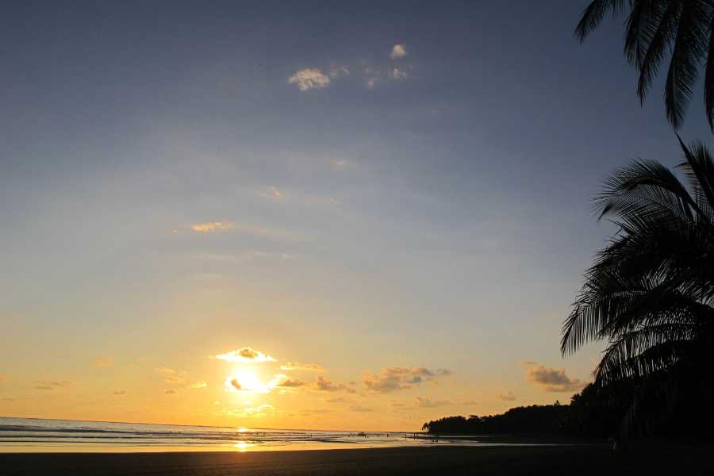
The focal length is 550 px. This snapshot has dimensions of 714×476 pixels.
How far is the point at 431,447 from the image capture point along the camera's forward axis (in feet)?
140

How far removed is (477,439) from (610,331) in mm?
71569

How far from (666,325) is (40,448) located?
30.4 meters

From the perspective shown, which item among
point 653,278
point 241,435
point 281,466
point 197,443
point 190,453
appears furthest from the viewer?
point 241,435

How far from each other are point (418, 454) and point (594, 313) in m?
21.2

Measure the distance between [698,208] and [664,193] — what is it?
0.64 meters

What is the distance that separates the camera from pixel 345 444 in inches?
1945

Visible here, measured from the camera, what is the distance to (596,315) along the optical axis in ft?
37.7

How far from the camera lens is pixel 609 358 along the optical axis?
37.6 ft

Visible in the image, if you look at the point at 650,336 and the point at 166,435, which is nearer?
the point at 650,336

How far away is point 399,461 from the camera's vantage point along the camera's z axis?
23234 mm

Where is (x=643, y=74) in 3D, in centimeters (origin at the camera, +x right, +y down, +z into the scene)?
(659, -375, 1259)

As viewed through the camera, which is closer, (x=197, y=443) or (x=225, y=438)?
(x=197, y=443)

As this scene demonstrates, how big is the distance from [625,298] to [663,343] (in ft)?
3.75

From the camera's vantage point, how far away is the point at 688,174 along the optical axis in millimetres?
11039

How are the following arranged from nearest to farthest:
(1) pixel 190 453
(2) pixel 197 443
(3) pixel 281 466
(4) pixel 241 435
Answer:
(3) pixel 281 466
(1) pixel 190 453
(2) pixel 197 443
(4) pixel 241 435

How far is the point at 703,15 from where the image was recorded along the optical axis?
11.1m

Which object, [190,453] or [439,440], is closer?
[190,453]

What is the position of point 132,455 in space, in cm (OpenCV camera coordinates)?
(-1029, 1000, 2514)

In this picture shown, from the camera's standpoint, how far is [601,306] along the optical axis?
37.5 feet

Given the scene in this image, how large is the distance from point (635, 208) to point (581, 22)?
16.6 ft

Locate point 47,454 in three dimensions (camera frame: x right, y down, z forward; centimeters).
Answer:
(-1324, 927, 2341)

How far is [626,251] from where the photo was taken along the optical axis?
10.3 meters
